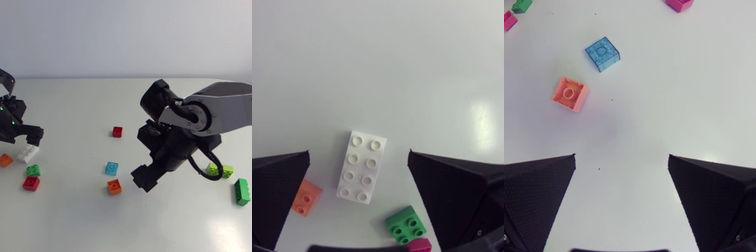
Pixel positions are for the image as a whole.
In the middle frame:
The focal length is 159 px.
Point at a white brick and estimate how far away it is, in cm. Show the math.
Location: (361, 168)
Edges: (343, 163), (378, 172)
Size in the image = sqrt((378 - 343)^2 + (172 - 163)^2) = 36 px
True size: about 3.4 cm
Depth = focal length * true size / size in the image = 159 * 3.4 / 36 = 15.0 cm
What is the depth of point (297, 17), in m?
0.189
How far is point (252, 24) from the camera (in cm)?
20.1
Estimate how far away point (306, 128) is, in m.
0.162
